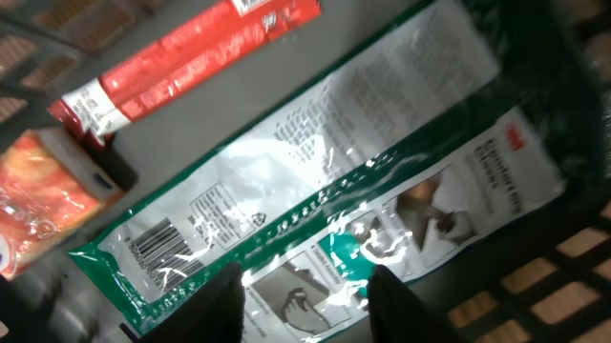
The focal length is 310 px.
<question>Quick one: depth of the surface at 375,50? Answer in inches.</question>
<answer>about 6.4in</answer>
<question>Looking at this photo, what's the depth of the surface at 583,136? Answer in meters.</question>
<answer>about 0.165m</answer>
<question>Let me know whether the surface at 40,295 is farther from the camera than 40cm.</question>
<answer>no</answer>
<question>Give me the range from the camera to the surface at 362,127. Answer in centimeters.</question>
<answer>about 16.4cm</answer>
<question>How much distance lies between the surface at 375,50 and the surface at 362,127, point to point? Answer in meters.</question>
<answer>about 0.041m</answer>
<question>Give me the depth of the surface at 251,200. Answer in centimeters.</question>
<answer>about 17.6cm</answer>
